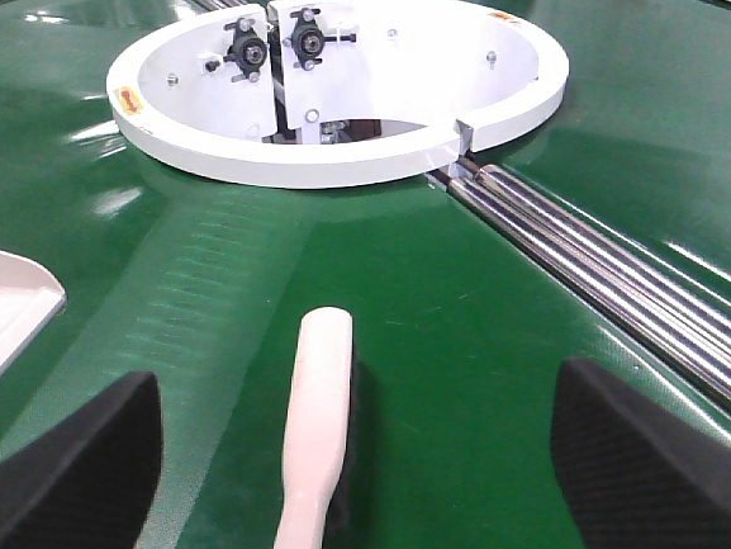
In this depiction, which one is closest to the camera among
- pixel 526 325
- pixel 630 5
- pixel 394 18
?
pixel 526 325

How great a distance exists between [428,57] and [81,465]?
44.35 inches

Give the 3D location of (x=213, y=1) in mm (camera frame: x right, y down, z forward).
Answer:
(-303, -545, 1230)

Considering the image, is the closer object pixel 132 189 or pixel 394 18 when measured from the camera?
pixel 132 189

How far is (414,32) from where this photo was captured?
3.666 ft

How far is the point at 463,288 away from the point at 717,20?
0.913 m

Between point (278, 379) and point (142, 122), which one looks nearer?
point (278, 379)

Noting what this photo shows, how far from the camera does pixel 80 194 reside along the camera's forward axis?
2.206 feet

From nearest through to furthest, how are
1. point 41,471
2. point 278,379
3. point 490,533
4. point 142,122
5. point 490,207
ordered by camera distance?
point 41,471 < point 490,533 < point 278,379 < point 490,207 < point 142,122

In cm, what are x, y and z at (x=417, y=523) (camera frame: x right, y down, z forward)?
(3.2, 15.2, 39.0)

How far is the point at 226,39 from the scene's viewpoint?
102.8cm

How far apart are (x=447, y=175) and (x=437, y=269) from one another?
173mm

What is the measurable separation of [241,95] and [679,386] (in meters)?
0.861

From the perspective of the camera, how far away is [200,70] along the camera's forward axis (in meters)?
1.003

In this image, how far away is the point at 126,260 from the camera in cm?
58.6

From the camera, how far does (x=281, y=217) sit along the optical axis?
638 millimetres

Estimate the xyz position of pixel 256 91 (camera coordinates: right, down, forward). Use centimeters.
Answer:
(-19.6, -32.9, 111.1)

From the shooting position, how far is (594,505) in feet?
0.371

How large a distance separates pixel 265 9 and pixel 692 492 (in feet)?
3.664

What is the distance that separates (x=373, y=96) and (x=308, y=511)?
3.238ft

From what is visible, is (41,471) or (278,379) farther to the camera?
(278,379)

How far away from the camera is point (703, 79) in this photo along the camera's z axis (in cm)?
92.4

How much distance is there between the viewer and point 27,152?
2.441 ft
